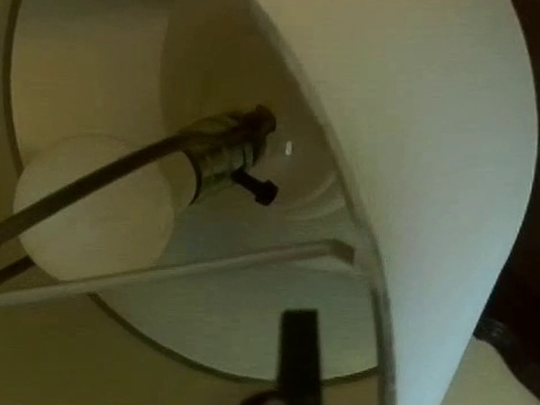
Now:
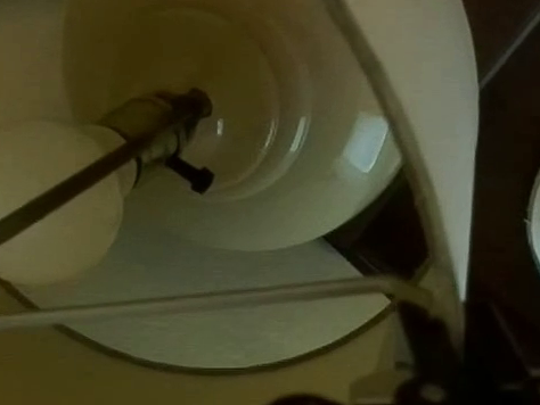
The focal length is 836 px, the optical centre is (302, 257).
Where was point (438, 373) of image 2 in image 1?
on the gripper
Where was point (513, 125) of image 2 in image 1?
out of view
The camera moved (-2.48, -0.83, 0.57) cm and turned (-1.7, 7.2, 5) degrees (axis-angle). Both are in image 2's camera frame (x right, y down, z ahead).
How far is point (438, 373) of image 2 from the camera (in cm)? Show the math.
Same point in image 1: it moves with the camera, so can't triangulate
Depth by eye ~ 13.6 cm
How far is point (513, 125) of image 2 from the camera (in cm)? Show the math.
Same point in image 1: out of view, so can't triangulate
Depth by eye ~ 78.1 cm
